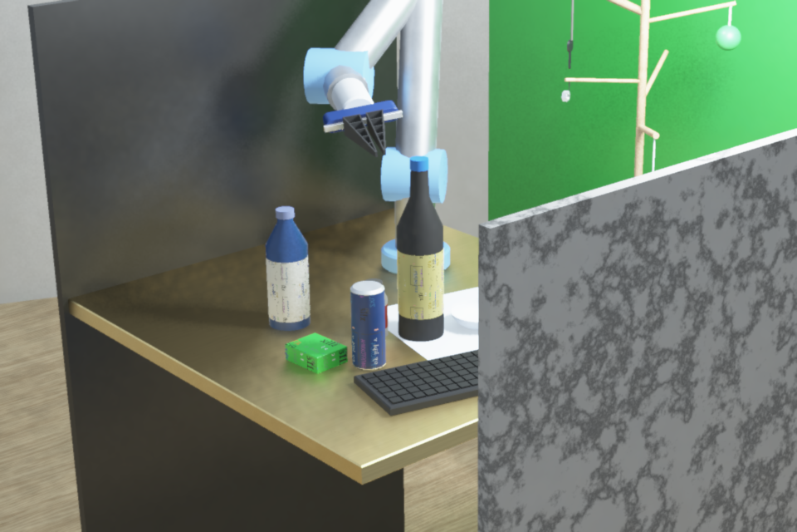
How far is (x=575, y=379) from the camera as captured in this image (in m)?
1.89

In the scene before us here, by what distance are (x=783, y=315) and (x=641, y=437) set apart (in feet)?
1.03

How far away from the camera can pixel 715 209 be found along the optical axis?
198.7cm

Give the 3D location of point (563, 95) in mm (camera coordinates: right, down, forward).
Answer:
(277, -287, 2523)

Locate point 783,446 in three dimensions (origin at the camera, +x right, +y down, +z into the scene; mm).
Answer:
(577, 271, 2252)

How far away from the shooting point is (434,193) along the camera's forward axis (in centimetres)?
269.4

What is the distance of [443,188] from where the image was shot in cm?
274.1

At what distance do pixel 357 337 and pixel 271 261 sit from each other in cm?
23.6

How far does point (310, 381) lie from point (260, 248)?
2.032 ft

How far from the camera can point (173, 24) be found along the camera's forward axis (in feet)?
8.72

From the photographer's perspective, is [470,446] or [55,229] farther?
[470,446]

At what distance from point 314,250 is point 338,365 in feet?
1.77

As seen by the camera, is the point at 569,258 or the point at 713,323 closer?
the point at 569,258

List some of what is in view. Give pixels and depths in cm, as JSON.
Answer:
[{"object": "bottle", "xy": [287, 274], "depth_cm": 247.8}]

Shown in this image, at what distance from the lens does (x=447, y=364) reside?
7.655 ft

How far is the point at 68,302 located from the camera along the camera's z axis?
2667mm

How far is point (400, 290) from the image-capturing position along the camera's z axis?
2.45 metres

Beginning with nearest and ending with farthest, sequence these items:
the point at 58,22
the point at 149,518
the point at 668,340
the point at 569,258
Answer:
the point at 569,258, the point at 668,340, the point at 58,22, the point at 149,518
